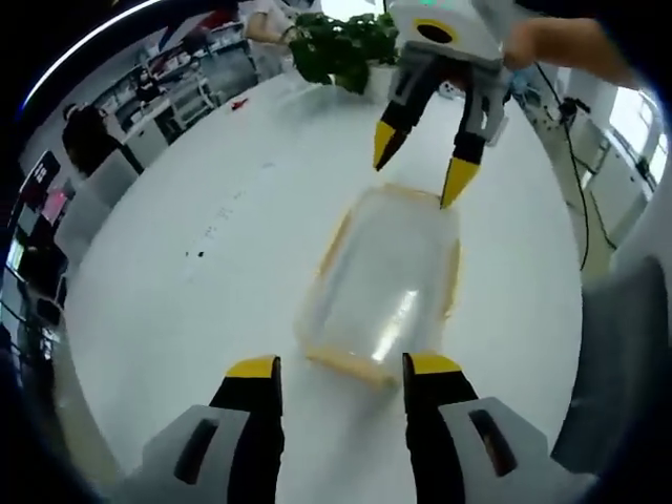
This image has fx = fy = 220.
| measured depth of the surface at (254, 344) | 8.7in |
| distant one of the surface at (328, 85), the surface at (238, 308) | the surface at (328, 85) |
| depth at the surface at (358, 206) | 12.1in |
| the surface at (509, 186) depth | 12.3in |
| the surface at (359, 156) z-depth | 14.5in |
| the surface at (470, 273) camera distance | 9.5in |
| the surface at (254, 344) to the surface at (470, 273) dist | 10.5in |
